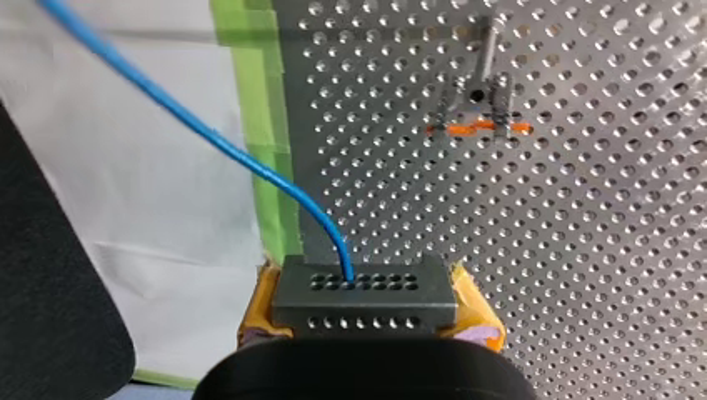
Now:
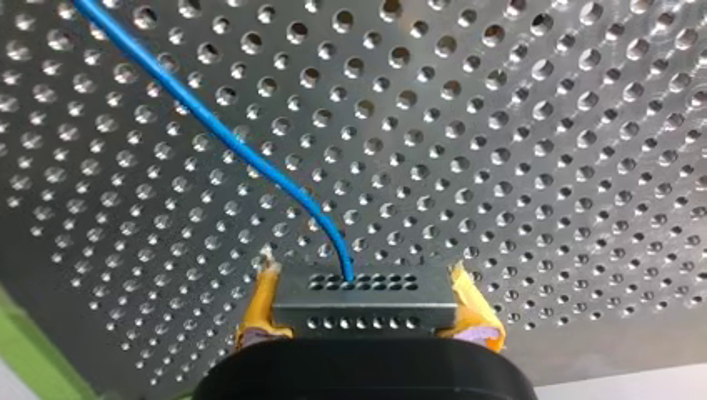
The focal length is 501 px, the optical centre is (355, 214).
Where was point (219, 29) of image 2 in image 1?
[490, 241]
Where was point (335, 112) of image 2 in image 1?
[534, 289]
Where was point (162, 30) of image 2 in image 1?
[462, 235]
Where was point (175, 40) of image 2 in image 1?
[466, 240]
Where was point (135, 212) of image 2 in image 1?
hidden
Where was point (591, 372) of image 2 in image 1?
out of view
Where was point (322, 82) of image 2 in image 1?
[533, 275]
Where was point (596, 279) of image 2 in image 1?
out of view
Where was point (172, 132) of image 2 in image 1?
hidden
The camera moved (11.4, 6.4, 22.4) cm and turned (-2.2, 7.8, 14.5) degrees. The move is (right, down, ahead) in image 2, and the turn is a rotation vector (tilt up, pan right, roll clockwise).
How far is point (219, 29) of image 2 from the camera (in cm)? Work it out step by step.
In image 1: (490, 241)
Lens distortion: small
Without the rotation = (490, 241) rotated by (2.2, -7.8, -14.5) degrees = (420, 196)
Parallax in x = 420 - 219 = 201 px
Pixels from centre = 420 - 355 = 65 px
Depth = (focal length × move right - pixels from centre × move ahead) / parallax = (501 × 11.4 - 65 × 22.4) / 201 = (5711.4 - 1456) / 201 = 4255.4 / 201 = 21.2 cm
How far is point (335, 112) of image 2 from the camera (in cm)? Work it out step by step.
In image 1: (534, 289)
Lens distortion: small
Without the rotation = (534, 289) rotated by (2.2, -7.8, -14.5) degrees = (470, 230)
Parallax in x = 470 - 335 = 135 px
Pixels from centre = 470 - 355 = 115 px
Depth = (focal length × move right - pixels from centre × move ahead) / parallax = (501 × 11.4 - 115 × 22.4) / 135 = (5711.4 - 2576) / 135 = 3135.4 / 135 = 23.2 cm
